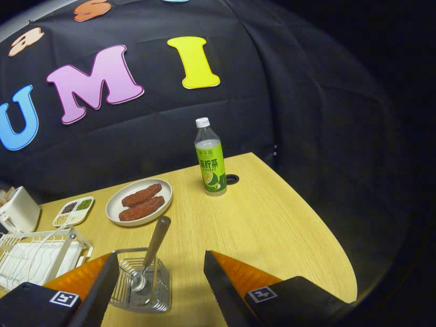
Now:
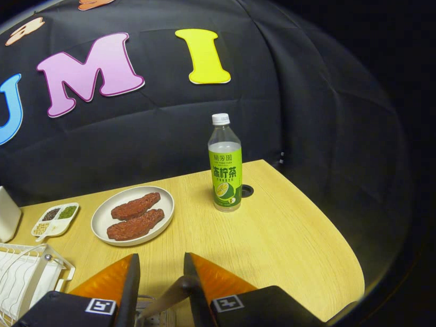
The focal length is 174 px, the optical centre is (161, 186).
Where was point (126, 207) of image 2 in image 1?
[134, 196]
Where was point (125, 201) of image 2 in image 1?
[133, 192]
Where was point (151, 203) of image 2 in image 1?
[154, 192]
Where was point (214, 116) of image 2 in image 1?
[197, 121]
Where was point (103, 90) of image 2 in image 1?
[109, 99]
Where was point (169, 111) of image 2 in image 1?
[167, 114]
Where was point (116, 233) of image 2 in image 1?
[126, 216]
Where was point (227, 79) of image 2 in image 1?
[217, 82]
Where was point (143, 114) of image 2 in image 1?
[145, 118]
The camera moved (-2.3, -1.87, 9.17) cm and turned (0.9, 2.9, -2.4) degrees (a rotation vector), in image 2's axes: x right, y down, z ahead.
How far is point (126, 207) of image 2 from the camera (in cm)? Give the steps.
Match in image 1: (134, 196)
Lens distortion: small
With the camera's turn undone = (134, 196) rotated by (-0.9, -2.9, 2.4) degrees = (124, 198)
Shift in y = 198 - 207 = -9 px, too small to triangulate
Depth by eye ≈ 41.5 cm
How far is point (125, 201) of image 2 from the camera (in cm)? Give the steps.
Match in image 1: (133, 192)
Lens distortion: small
With the camera's turn undone = (133, 192) rotated by (-0.9, -2.9, 2.4) degrees = (124, 193)
Shift in y = 193 - 201 = -8 px, too small to triangulate
Depth by eye ≈ 45.2 cm
